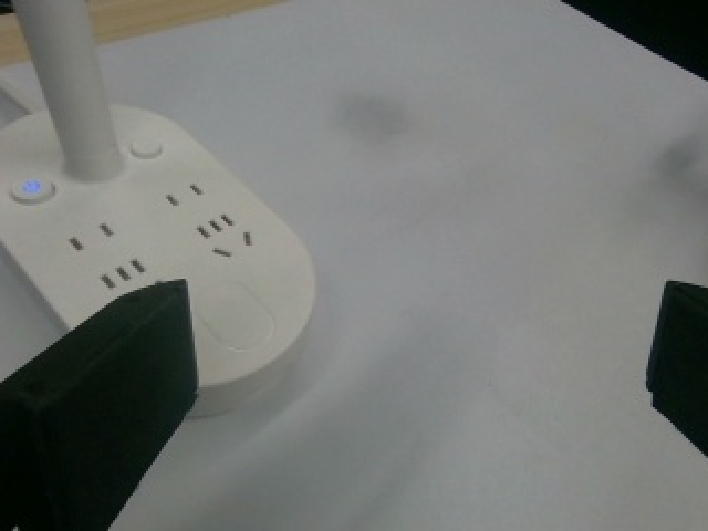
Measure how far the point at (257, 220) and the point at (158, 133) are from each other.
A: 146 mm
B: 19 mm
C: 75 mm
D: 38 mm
C
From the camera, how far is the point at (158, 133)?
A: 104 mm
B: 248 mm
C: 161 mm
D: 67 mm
B
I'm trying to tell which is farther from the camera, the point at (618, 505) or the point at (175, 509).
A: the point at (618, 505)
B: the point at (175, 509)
A
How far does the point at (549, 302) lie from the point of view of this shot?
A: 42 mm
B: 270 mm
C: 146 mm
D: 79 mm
B
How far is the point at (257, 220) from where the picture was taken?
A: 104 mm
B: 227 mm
B
